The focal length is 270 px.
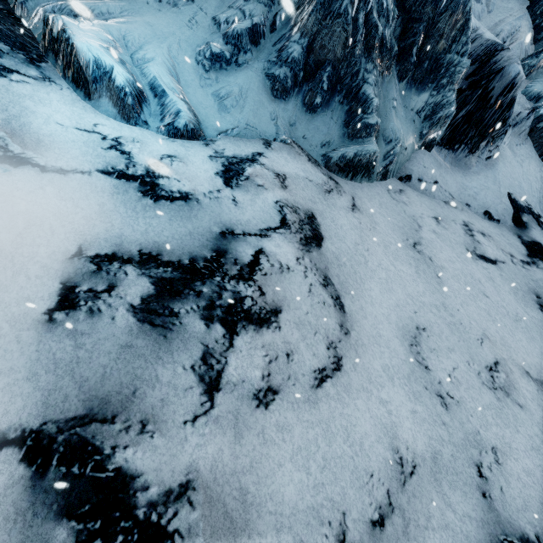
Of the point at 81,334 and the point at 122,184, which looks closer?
the point at 81,334

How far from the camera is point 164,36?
19.3 feet

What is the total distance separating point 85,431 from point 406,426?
3.75m

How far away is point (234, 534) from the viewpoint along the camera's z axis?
2.27 metres

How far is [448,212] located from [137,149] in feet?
27.5

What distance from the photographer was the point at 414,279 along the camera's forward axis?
5.68 metres

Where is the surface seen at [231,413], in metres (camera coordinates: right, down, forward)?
(-0.42, 1.47, 2.80)

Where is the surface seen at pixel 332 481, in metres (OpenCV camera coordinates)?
(0.64, 2.23, 2.88)

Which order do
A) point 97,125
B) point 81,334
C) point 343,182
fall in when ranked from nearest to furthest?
point 81,334
point 97,125
point 343,182

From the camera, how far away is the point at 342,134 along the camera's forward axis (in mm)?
6930

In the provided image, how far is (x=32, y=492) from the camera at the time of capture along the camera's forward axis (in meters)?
2.16

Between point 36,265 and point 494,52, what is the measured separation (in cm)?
1294

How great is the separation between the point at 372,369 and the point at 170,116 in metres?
5.69

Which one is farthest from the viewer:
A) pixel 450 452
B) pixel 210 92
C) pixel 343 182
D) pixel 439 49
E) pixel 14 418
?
pixel 439 49

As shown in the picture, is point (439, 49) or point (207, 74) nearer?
point (207, 74)

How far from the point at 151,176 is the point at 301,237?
2691mm

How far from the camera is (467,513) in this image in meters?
3.32

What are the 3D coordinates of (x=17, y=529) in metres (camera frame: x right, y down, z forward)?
(-1.91, 1.94, 2.04)

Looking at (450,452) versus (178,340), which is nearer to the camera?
(178,340)

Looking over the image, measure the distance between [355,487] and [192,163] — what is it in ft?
17.3

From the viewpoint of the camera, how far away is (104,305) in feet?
10.1

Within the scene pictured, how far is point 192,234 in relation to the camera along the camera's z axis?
405cm

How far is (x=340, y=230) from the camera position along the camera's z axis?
5.55 meters
